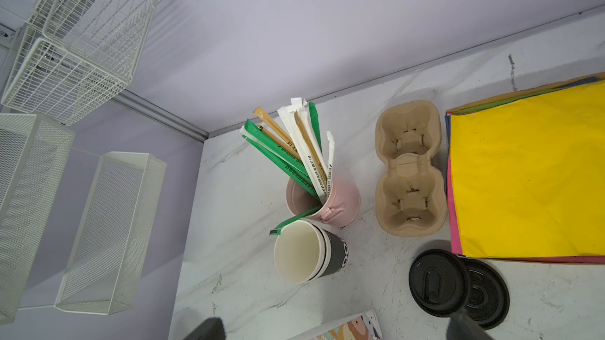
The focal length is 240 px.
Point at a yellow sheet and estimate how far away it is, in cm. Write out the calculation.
Location: (559, 170)
Edge pixels: (559, 82), (563, 262)
Apparent size = sqrt((563 - 559)^2 + (262 - 82)^2) = 180 px
Physical size: about 21.5 cm
Distance from the camera = focal length * physical size / apparent size = 240 * 21.5 / 180 = 28.7 cm
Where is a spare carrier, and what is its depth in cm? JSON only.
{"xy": [411, 167], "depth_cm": 37.7}
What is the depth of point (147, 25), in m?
0.35
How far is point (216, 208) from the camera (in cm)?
67.9
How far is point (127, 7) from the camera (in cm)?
39.4
